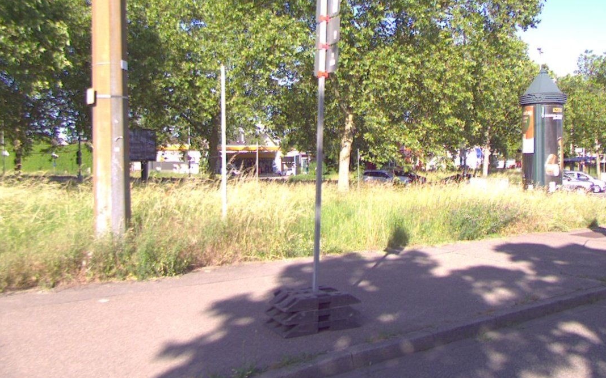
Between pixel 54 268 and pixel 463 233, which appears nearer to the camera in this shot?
pixel 54 268

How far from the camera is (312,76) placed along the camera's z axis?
34.8 m

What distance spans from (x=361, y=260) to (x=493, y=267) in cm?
193

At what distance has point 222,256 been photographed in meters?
8.12

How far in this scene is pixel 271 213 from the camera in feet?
29.9

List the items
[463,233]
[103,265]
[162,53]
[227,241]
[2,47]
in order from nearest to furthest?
[103,265] < [227,241] < [463,233] < [2,47] < [162,53]

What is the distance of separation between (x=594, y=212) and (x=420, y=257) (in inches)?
323

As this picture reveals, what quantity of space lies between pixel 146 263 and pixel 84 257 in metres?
0.74

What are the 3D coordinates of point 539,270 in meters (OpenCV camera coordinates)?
(3.42, 1.13, 8.14)

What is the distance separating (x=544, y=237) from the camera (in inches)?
452

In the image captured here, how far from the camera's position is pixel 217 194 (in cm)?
881

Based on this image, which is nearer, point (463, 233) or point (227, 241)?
point (227, 241)

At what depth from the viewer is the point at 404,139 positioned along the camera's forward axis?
2631cm

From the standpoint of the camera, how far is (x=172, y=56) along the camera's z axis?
30993 mm

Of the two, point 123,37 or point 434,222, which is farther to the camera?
point 434,222

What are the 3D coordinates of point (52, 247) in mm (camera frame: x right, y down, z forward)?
(-3022, 683, 6850)

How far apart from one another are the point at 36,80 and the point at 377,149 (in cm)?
1504

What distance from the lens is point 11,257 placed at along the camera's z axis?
20.9 ft

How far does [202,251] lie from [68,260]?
6.06 feet

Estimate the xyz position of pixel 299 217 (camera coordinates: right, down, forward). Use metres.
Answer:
(-0.06, 0.52, 10.51)

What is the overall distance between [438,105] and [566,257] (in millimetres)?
19814

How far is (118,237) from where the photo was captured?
7.43 meters

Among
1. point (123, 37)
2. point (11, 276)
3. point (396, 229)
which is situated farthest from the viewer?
point (396, 229)
